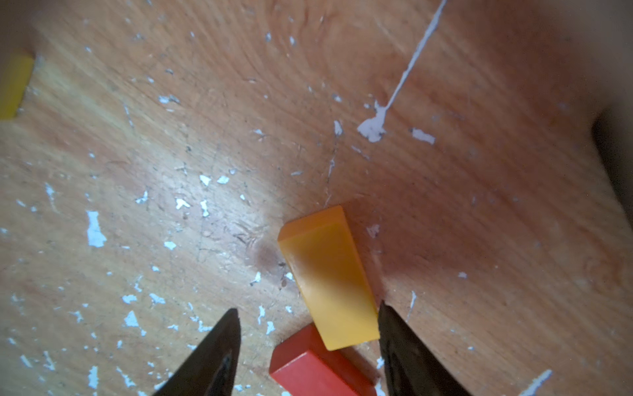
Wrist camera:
What's the distance between the gripper's fingertips and the orange block at x=329, y=277?
1.9 centimetres
Which gripper-frame move puts the fingers right at the red block at x=308, y=366?
[a] left: 0.1 centimetres / up: 3.5 centimetres / forward: 0.1 centimetres
[b] left: 0.1 centimetres / down: 3.5 centimetres / forward: 0.1 centimetres
b
